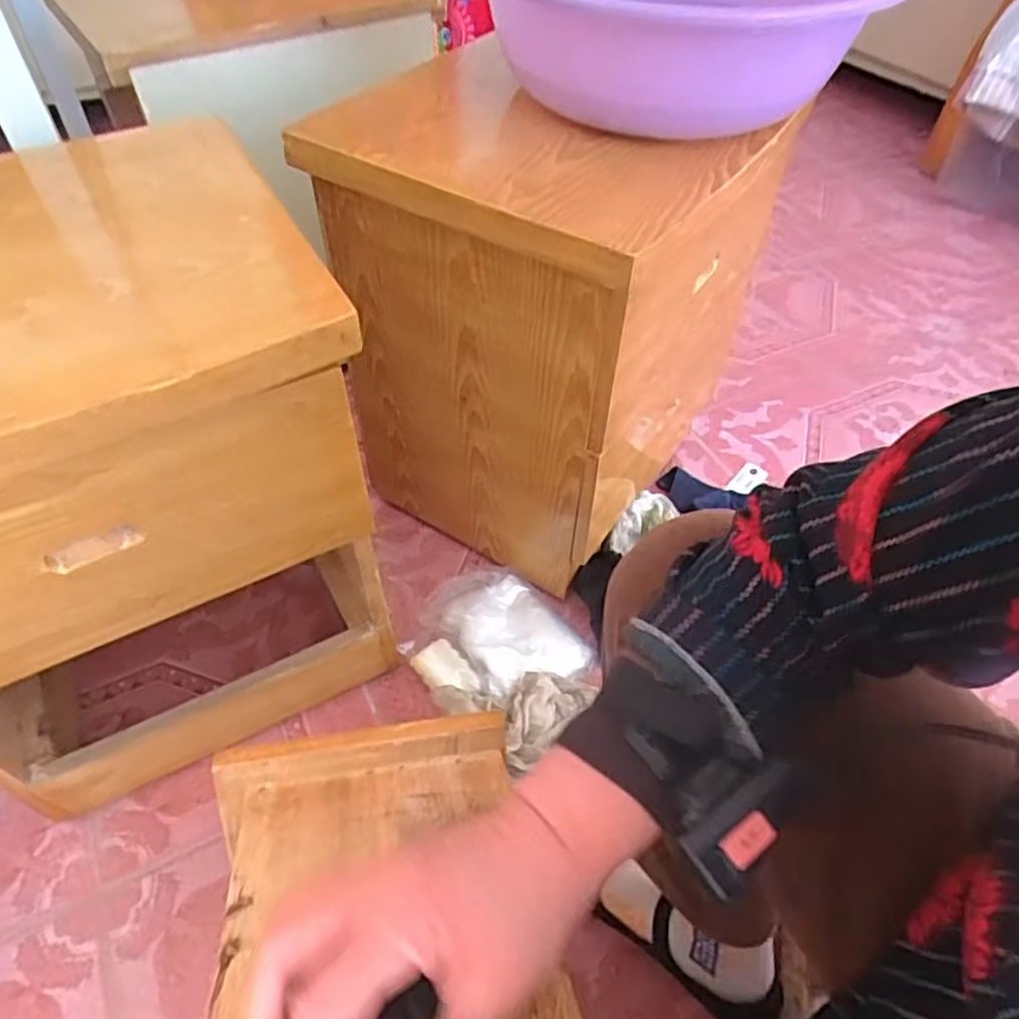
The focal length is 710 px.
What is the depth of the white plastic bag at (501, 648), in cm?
84.4
